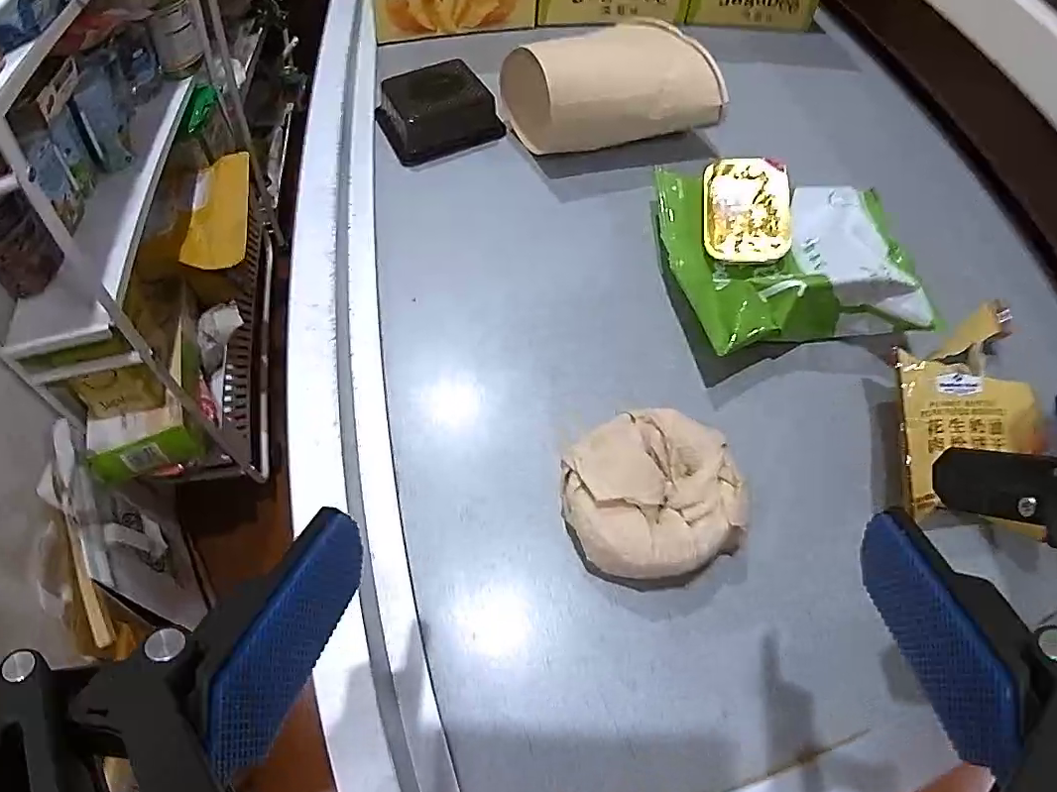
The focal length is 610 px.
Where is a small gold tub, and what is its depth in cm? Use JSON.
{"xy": [748, 207], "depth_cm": 23.4}
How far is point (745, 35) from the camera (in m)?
0.373
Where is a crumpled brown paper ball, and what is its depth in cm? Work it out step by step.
Pixel: (656, 495)
Edges: (572, 539), (731, 456)
Size in pixels = √((731 − 572)² + (539 − 456)²) = 179 px
Actual size ≈ 5.3 cm
Depth = focal length × actual size ÷ size in pixels = 610 × 5.3 ÷ 179 = 18.1 cm
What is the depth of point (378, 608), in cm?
16.0
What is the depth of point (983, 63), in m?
0.277
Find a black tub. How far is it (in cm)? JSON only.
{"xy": [441, 108], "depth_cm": 25.4}
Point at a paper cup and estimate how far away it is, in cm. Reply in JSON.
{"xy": [614, 86], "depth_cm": 24.5}
